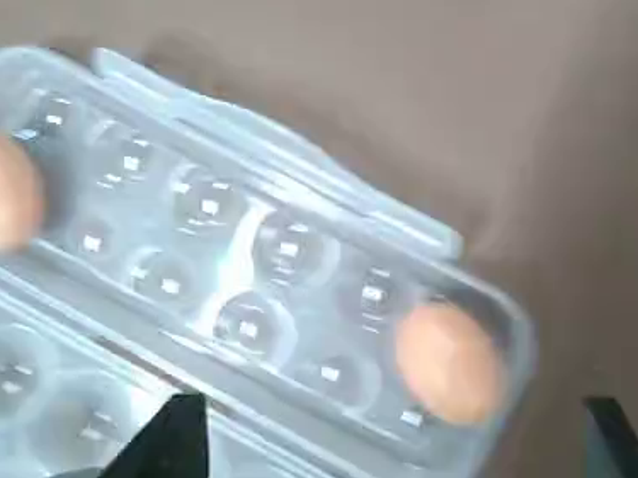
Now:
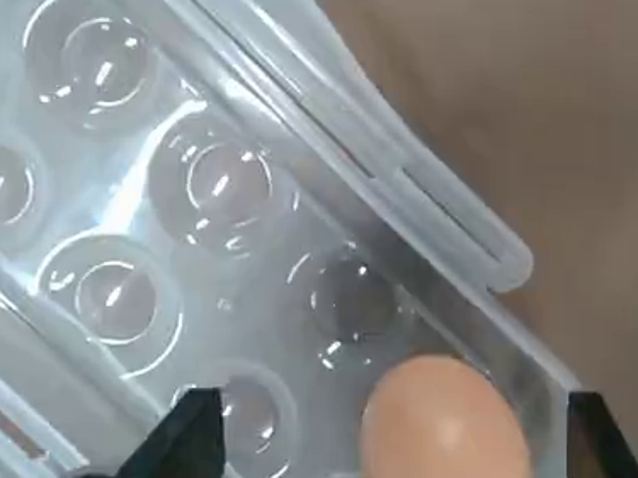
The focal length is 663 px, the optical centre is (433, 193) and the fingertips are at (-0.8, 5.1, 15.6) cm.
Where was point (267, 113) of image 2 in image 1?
[305, 203]
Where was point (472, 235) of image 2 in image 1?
[423, 233]
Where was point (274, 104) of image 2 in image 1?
[307, 198]
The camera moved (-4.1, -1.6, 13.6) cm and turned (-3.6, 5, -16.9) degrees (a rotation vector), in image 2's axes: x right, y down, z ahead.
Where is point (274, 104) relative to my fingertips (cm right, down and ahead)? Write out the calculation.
In image 1: (307, 198)
Lens distortion: small
With the camera's turn undone = (307, 198) rotated by (3.6, -5, 16.9) degrees = (256, 110)
Shift in x = 256 - 274 = -18 px
Pixels from centre = 256 - 433 = -177 px
Depth = (focal length × move right - pixels from centre × move ahead) / shift = (663 × (-4.1) - (-177) × 13.6) / (-18) = (-2718.3 - (-2407.2)) / (-18) = -311.1 / (-18) = 17.3 cm
Right of the camera = (x - centre x) × depth / focal length = (274 - 433) × 17.3 / 663 = -4.1 cm
Down from the camera = (y - centre y) × depth / focal length = (104 - 193) × 17.3 / 663 = -2.3 cm
From the fingertips = (right, down, depth) - fingertips = (-4.1, -2.3, 17.3) - (-0.8, 5.1, 15.6) = (-3.3, -7.4, 1.7) cm
Between the fingers? no
